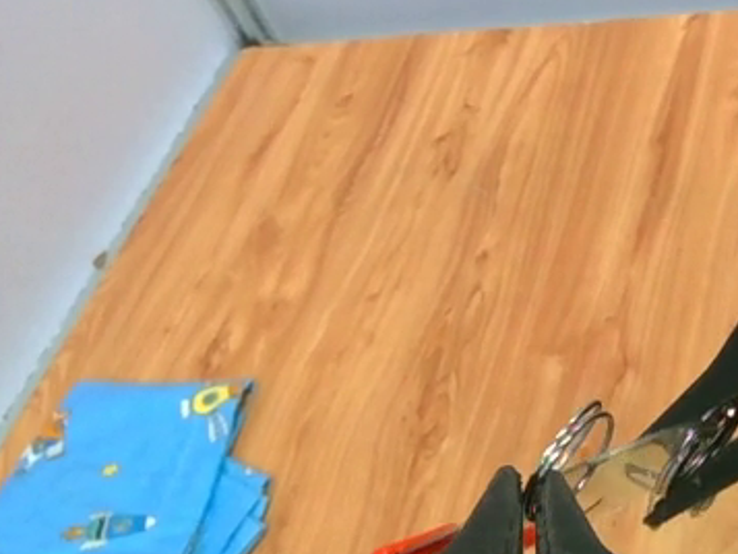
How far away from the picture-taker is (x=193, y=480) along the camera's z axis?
1.950ft

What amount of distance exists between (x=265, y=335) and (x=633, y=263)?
0.270 meters

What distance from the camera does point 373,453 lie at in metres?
0.566

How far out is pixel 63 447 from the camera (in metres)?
0.654

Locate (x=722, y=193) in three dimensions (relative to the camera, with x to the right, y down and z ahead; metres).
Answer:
(0.240, -0.058, 0.585)

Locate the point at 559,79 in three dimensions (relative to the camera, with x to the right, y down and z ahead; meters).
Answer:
(0.156, -0.161, 0.731)

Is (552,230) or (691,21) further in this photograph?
(691,21)

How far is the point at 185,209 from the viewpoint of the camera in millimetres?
810

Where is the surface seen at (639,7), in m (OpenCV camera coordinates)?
(0.246, -0.244, 0.803)

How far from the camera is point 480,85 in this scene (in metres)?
0.765

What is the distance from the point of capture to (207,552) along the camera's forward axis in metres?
0.557

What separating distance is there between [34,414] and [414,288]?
0.309 m

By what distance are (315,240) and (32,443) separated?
254 millimetres

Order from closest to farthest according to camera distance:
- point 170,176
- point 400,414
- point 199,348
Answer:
point 400,414 → point 199,348 → point 170,176

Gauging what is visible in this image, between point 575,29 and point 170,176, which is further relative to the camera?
point 170,176

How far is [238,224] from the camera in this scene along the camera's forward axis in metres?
0.770

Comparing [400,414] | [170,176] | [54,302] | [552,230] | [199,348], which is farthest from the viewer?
[170,176]

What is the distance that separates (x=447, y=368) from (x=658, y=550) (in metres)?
0.191

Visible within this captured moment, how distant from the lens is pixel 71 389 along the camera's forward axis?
697 millimetres

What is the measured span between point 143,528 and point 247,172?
1.121ft

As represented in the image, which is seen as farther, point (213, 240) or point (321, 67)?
point (321, 67)

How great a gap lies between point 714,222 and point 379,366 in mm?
245

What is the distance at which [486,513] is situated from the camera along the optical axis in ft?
0.382
